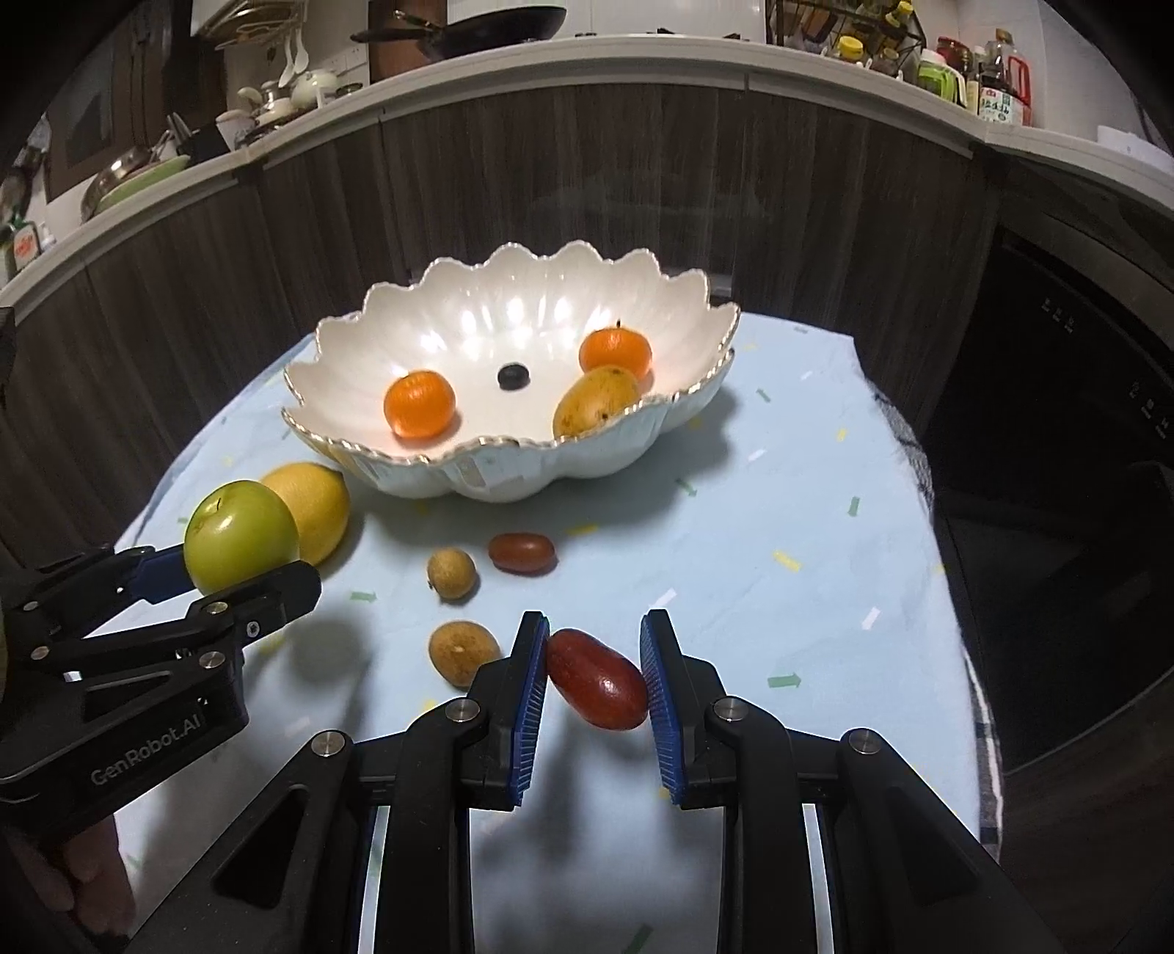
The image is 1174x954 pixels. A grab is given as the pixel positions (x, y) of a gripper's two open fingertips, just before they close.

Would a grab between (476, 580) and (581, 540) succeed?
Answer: No

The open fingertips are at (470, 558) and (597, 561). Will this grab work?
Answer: No

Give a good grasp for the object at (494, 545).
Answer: [[517, 592], [529, 530]]

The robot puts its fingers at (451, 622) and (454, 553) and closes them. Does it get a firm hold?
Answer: Yes

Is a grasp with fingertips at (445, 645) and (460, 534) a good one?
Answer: Yes

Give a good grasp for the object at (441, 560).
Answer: [[402, 589], [516, 578]]

